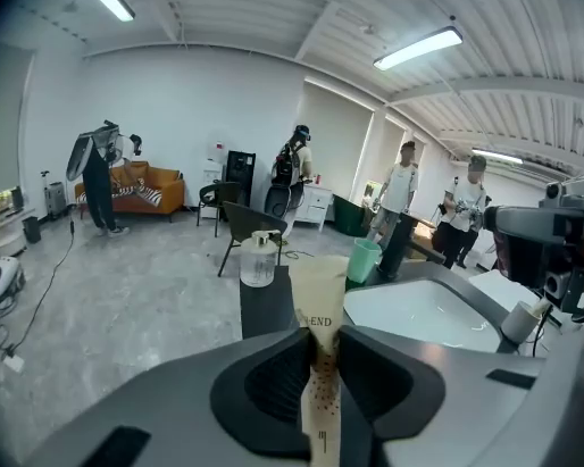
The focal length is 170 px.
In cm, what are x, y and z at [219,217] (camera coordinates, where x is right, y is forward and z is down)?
(-109.5, 256.3, -24.6)

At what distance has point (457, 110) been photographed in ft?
6.031

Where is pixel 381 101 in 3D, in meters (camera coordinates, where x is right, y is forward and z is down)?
(1.696, 2.729, -2.745)

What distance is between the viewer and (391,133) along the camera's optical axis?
10.263ft

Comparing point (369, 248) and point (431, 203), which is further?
point (431, 203)

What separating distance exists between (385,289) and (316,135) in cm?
316.9

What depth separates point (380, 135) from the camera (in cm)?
301.8

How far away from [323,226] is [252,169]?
162.9 cm

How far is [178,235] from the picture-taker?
1.929 meters

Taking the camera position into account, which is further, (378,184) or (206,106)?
(378,184)

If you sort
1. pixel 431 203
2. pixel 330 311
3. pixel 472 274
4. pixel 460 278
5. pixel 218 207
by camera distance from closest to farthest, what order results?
pixel 330 311 < pixel 460 278 < pixel 218 207 < pixel 472 274 < pixel 431 203

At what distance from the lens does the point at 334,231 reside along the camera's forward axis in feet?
10.348

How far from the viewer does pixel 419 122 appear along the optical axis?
9.062 ft

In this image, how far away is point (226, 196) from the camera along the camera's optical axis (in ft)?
6.871

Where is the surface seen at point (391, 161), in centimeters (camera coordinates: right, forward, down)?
(224.3, 341.6, -171.3)

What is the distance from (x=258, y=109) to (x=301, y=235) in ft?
6.903

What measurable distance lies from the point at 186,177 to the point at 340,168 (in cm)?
273.9

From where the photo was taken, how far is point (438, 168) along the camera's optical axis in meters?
3.547

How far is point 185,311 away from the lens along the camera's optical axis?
1.025m

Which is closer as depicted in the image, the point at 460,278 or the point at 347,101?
the point at 460,278

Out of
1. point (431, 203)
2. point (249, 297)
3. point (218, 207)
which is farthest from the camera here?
point (431, 203)

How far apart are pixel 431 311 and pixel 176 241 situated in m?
2.219

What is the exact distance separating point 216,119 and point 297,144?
4.702 ft
